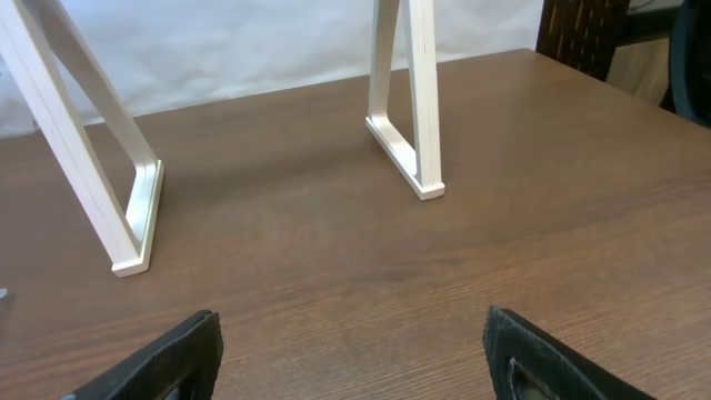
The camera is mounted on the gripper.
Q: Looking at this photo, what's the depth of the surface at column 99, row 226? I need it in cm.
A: 29.2
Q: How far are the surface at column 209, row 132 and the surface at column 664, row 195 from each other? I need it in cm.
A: 53.2
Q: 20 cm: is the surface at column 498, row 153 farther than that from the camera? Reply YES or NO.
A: YES.
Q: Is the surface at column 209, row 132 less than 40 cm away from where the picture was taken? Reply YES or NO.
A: NO.
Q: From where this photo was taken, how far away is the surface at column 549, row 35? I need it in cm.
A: 70.2
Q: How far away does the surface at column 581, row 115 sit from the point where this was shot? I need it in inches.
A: 18.7
